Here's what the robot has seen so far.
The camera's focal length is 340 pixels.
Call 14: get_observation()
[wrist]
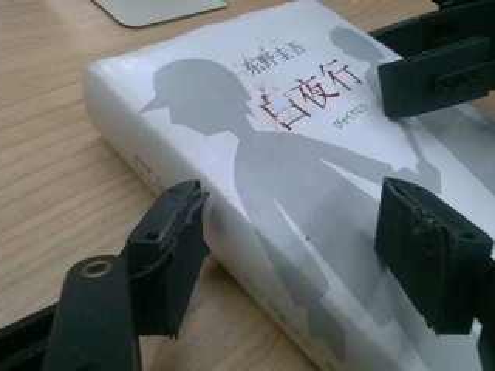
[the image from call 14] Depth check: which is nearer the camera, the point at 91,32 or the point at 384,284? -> The point at 384,284
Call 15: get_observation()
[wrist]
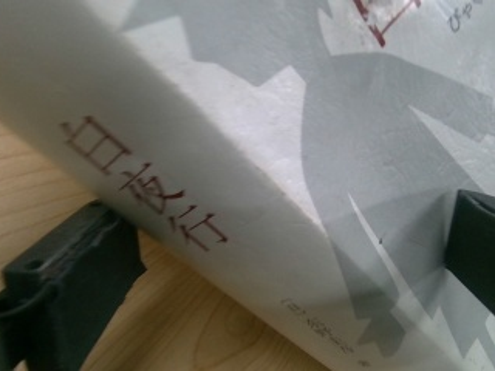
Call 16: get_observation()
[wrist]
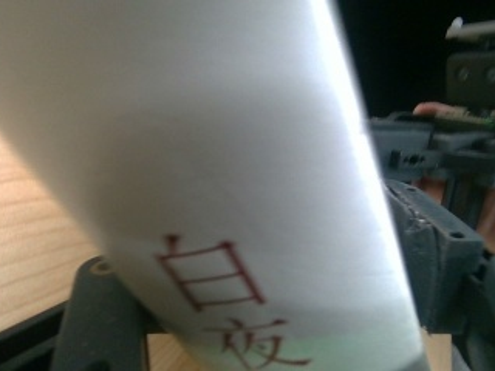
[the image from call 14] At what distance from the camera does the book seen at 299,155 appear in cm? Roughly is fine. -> Around 11 centimeters
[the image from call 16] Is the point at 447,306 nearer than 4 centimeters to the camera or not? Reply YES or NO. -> NO
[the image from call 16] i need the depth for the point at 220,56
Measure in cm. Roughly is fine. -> Around 5 centimeters
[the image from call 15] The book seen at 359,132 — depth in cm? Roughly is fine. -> Around 8 centimeters
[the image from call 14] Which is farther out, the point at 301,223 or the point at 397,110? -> The point at 397,110
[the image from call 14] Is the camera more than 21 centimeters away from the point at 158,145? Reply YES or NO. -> NO
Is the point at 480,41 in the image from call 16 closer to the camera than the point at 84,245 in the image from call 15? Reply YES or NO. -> NO
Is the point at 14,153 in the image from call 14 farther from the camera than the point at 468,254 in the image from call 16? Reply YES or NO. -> YES
